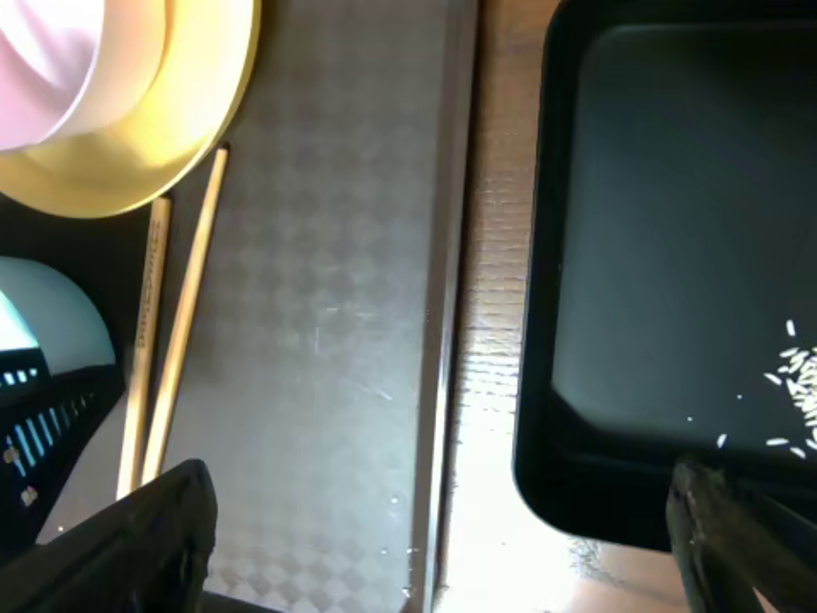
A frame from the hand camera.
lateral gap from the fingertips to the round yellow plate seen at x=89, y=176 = Left: 15.9 cm.
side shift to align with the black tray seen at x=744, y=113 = Right: 10.7 cm.
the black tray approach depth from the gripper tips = 12.6 cm.
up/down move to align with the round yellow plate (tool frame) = Up: 2.0 cm.
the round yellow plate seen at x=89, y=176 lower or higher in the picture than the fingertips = Higher.
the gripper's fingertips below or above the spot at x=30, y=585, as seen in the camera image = Above.
